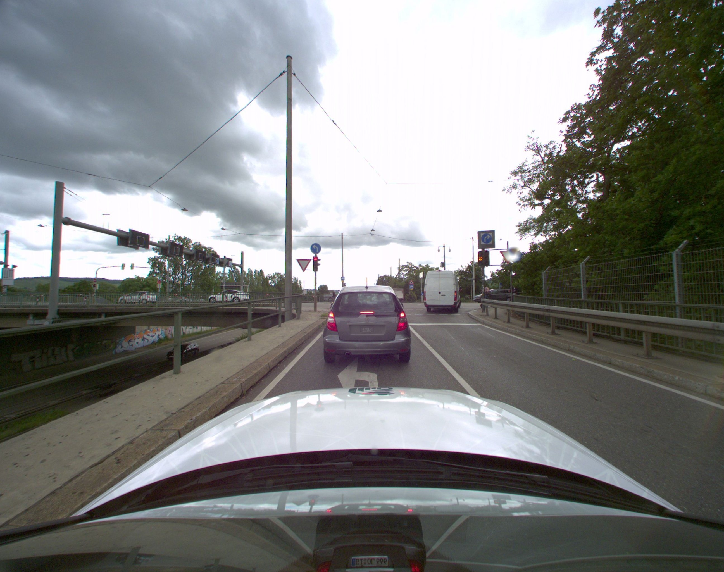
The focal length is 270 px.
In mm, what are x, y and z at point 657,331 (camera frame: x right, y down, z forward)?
(5260, 851, 4905)

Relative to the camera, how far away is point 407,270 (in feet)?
238

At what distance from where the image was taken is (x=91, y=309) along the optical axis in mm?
16862

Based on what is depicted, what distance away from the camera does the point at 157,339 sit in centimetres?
4451

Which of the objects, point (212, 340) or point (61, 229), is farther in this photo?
point (212, 340)

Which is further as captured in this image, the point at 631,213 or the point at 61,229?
the point at 61,229

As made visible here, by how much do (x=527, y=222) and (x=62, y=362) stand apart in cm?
4790

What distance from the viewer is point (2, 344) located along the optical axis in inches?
984

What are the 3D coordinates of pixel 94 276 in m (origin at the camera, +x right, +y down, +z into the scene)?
(-44.33, -1.29, 44.10)

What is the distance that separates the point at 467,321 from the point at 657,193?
7224mm

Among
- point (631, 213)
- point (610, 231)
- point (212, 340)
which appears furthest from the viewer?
point (212, 340)

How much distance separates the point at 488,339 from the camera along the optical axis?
25.4ft

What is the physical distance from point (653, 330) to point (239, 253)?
44.2 meters

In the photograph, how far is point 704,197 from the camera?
7.85 m

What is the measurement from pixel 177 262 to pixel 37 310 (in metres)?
61.7

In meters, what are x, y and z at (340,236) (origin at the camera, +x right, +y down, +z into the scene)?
(-4.67, -8.21, 46.87)

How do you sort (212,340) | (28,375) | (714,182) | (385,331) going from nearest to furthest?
(385,331)
(714,182)
(28,375)
(212,340)

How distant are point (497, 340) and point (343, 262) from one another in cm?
4016

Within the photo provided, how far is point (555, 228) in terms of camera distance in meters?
14.2

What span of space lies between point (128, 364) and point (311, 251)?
30.1m

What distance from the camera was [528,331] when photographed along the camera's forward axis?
8.29m

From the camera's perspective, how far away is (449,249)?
96.5 feet

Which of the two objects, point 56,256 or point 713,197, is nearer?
point 713,197
